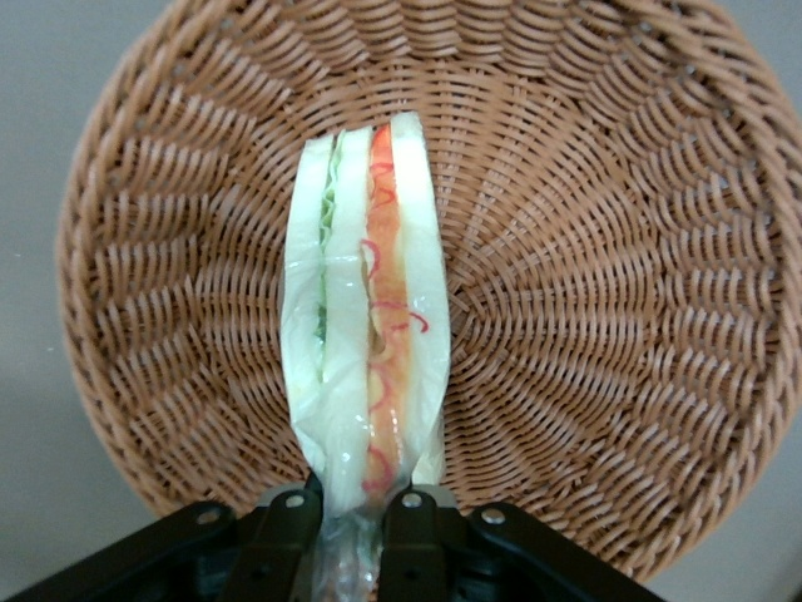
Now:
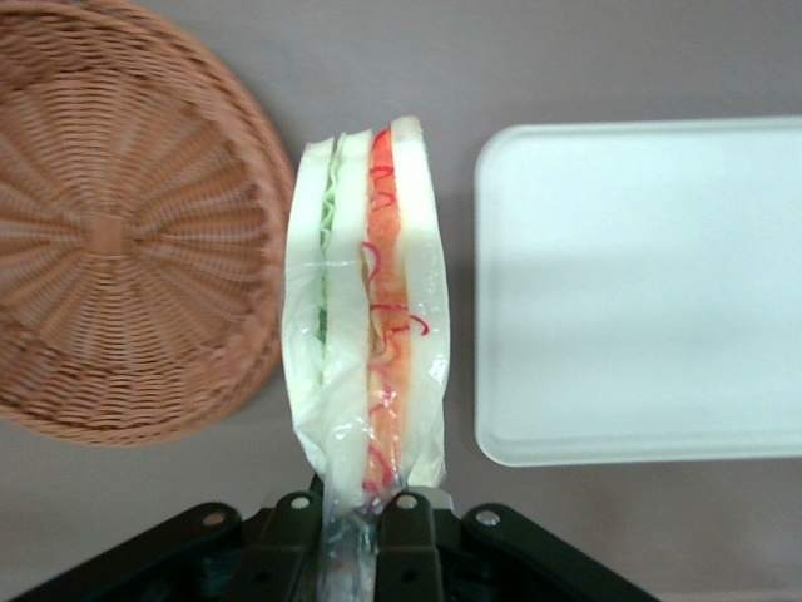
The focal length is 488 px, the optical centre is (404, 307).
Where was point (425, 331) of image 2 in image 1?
moved
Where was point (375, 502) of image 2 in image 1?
moved
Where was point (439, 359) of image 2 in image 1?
moved
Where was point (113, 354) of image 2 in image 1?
hidden
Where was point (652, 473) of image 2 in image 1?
out of view
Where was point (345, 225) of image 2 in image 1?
moved
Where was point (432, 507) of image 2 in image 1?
on the gripper
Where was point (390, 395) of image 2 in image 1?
moved
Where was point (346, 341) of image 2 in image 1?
moved
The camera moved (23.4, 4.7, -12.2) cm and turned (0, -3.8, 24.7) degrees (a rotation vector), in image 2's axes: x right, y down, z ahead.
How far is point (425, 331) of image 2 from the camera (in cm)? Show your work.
Same point in image 1: it moved, so can't triangulate
Estimated depth ≈ 14.0 cm
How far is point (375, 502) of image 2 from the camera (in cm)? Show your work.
Same point in image 1: it moved, so can't triangulate
Estimated depth ≈ 12.1 cm
